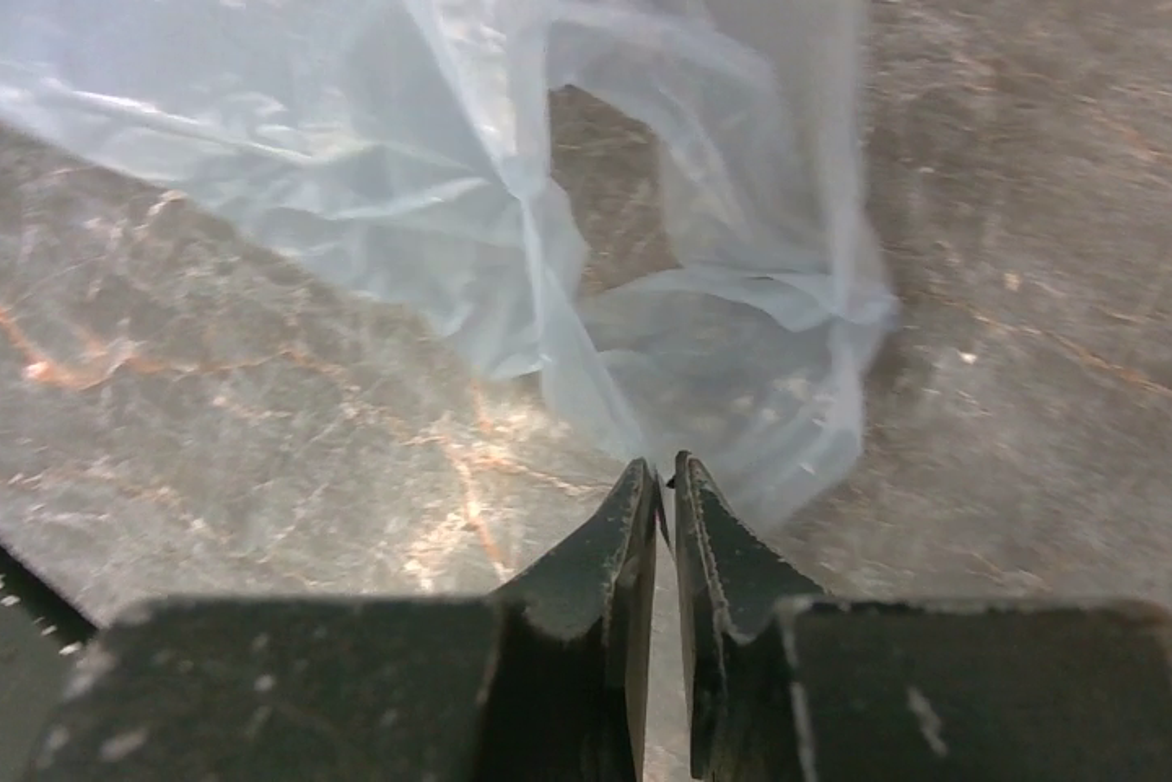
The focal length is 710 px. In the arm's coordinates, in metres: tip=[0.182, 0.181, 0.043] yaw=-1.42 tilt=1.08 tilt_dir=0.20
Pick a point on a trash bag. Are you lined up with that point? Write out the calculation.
Trash bag: at (337, 118)
Spot straight below the gripper: (679, 482)
Error right in the image ≈ -0.104 m
Error up in the image ≈ 0.110 m
Image right, in the arm's axes = (cos(yaw), sin(yaw)) = (cos(-1.42), sin(-1.42)) = (0.150, -0.989)
Image up, in the arm's axes = (-sin(yaw), cos(yaw)) = (0.989, 0.150)
Move = error right * image right + error up * image up = -0.104 * (0.150, -0.989) + 0.110 * (0.989, 0.150) = (0.093, 0.119) m
Target = tip + move = (0.182, 0.181) + (0.093, 0.119) = (0.275, 0.300) m
Length of the move = sqrt(0.093^2 + 0.119^2) = 0.151 m
Lined up (within 0.02 m)? 0.151 >= 0.02, so no
